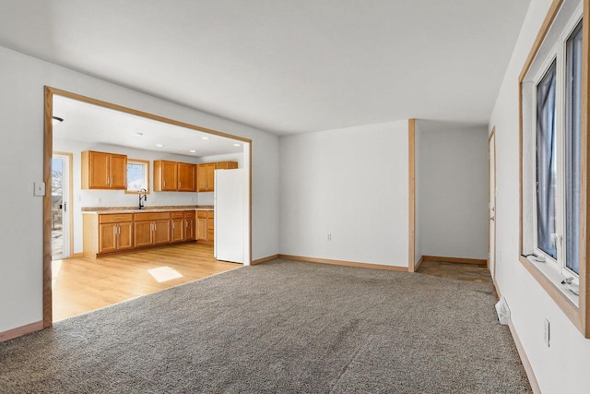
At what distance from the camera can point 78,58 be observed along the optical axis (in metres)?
2.75

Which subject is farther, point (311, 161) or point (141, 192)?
point (141, 192)

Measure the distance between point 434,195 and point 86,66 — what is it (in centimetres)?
553

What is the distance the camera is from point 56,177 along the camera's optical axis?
6285mm

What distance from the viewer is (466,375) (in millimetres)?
2027

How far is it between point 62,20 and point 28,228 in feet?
5.59

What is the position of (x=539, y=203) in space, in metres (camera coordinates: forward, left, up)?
(2.07, -1.60, -0.04)

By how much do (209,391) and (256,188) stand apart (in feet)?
13.1

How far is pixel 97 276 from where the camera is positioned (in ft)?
15.5

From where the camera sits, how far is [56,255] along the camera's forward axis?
622cm

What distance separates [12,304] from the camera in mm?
2578

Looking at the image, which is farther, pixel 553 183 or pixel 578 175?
pixel 553 183

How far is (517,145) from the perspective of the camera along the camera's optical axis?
2.38 m

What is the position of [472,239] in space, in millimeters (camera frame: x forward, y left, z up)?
(5559, -3114, -744)

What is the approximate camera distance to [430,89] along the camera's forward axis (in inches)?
140

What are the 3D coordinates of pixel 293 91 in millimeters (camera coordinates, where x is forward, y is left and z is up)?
(3631, 16, 1205)

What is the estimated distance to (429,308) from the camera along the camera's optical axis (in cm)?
326

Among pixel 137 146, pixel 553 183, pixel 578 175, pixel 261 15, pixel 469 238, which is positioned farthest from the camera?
pixel 137 146

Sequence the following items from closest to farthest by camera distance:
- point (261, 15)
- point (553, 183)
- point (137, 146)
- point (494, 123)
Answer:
point (553, 183), point (261, 15), point (494, 123), point (137, 146)

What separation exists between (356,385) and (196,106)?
3.66 meters

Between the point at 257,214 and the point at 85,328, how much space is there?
3191 millimetres

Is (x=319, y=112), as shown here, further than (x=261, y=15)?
Yes

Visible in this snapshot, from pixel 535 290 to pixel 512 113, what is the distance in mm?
1588
